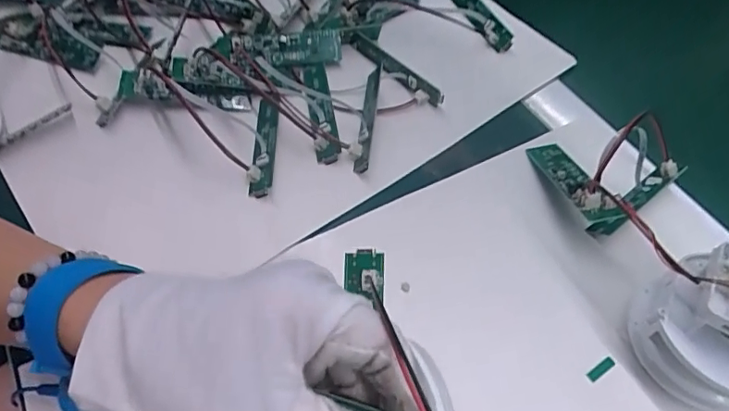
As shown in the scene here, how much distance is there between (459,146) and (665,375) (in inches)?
7.01

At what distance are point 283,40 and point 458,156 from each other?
14.8 centimetres

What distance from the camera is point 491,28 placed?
43.3 centimetres

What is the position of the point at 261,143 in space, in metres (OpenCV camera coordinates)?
(-0.065, -0.039, 0.334)

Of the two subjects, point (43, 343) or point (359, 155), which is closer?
point (43, 343)

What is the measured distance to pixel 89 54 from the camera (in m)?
0.372

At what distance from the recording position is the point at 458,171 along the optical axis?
0.344 metres

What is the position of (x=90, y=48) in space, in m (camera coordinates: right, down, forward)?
(-0.190, -0.109, 0.368)

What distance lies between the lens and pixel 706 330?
0.243m

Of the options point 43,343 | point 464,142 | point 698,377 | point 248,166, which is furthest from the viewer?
point 464,142

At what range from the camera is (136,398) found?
0.563 feet

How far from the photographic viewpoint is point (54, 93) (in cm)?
35.7

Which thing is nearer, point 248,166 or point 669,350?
point 669,350

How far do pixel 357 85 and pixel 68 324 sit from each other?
0.805ft

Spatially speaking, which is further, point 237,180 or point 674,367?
point 237,180

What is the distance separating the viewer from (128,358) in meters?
0.175

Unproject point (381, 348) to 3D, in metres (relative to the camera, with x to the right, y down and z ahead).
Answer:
(0.005, 0.045, 0.168)

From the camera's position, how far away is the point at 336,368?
179mm

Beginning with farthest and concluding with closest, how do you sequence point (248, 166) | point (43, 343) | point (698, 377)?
point (248, 166) > point (698, 377) > point (43, 343)

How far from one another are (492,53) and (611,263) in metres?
0.203

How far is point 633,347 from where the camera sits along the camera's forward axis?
0.902ft

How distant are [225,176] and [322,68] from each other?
0.110 metres

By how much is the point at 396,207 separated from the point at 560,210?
0.109 metres
